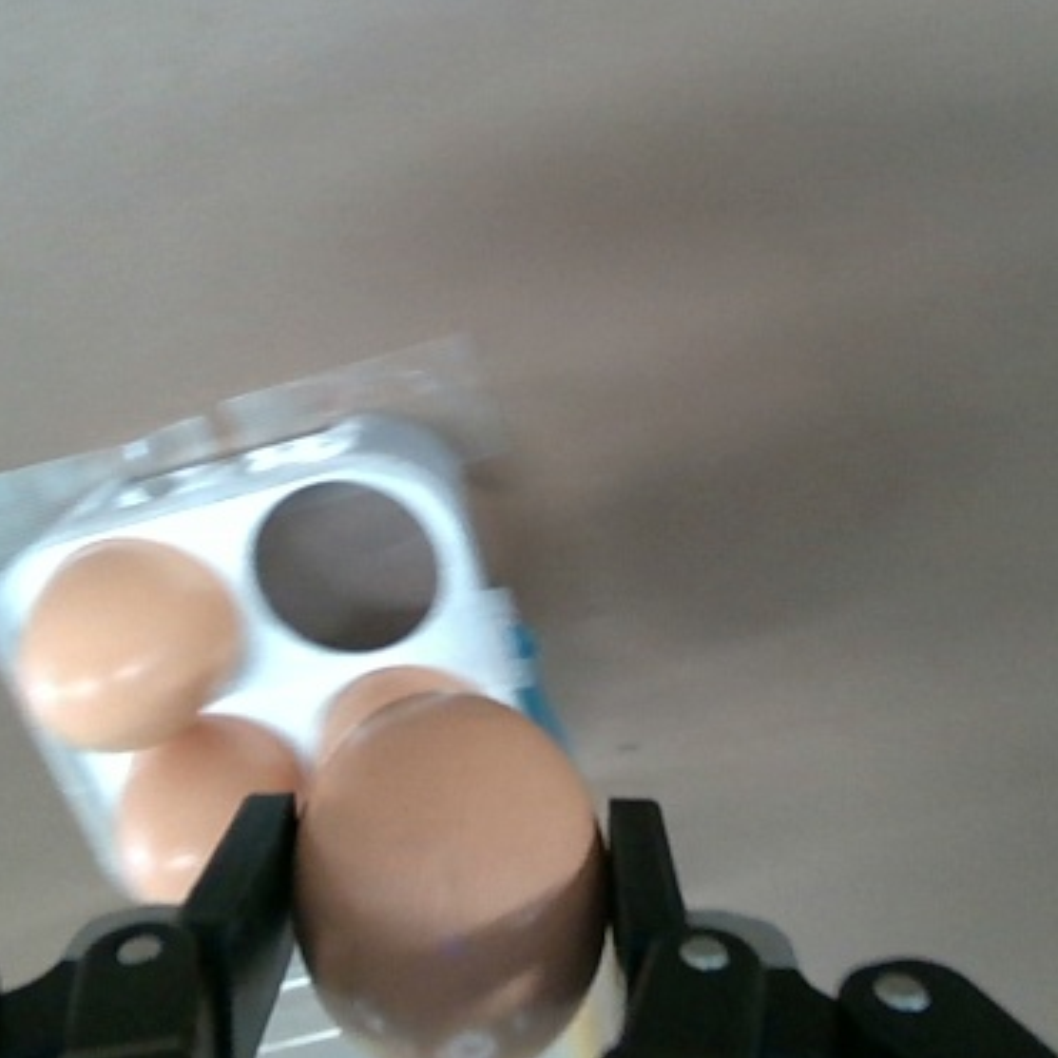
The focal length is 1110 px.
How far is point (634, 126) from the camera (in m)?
0.233
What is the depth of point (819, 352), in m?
0.252
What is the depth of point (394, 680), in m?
0.230
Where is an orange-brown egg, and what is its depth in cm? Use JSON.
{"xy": [189, 782], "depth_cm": 22.3}
